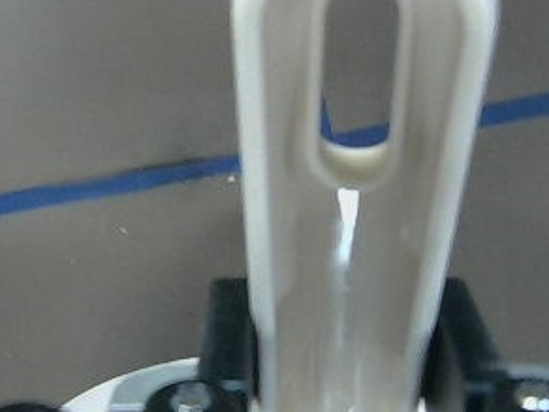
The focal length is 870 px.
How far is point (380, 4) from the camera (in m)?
0.318
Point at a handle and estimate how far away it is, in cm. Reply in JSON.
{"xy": [348, 224], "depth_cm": 15.0}
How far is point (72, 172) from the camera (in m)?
0.347
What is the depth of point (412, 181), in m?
0.139
